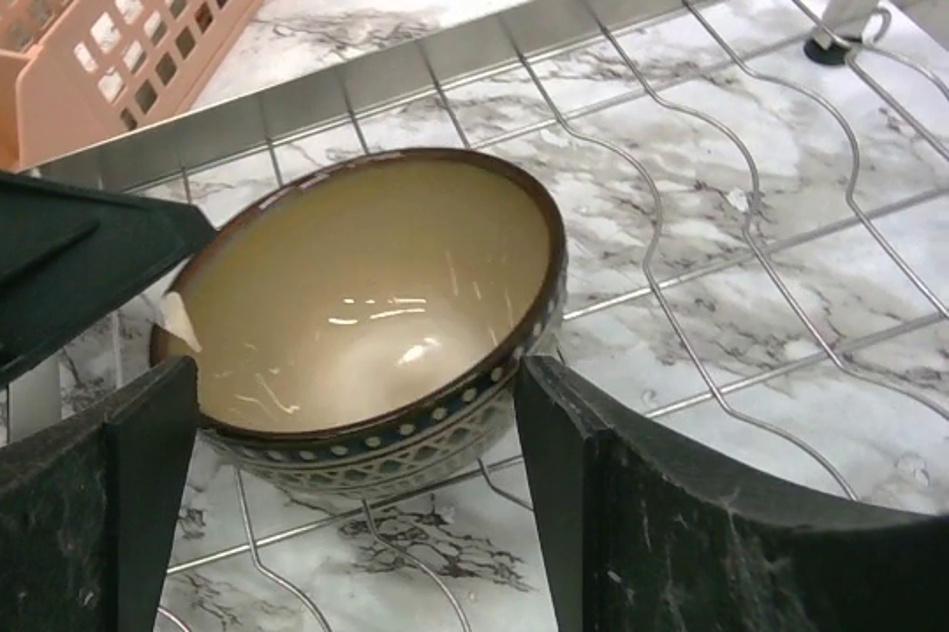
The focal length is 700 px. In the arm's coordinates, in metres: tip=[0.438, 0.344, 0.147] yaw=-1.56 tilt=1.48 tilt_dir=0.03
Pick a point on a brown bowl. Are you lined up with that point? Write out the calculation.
Brown bowl: pixel (368, 307)
Spot straight below the gripper: (433, 525)
Offset right in the picture ≈ -0.008 m
Offset up in the picture ≈ 0.045 m
Picture right, in the arm's axes = (cos(yaw), sin(yaw)) = (cos(-1.56), sin(-1.56)) = (0.011, -1.000)
Picture up, in the arm's axes = (-sin(yaw), cos(yaw)) = (1.000, 0.011)
Move = offset right * picture right + offset up * picture up = -0.008 * (0.011, -1.000) + 0.045 * (1.000, 0.011) = (0.045, 0.008) m
Target = tip + move = (0.438, 0.344) + (0.045, 0.008) = (0.483, 0.352) m
Length of the move = sqrt(0.045^2 + 0.008^2) = 0.046 m
Lined up (within 0.02 m)? 0.046 >= 0.02, so no
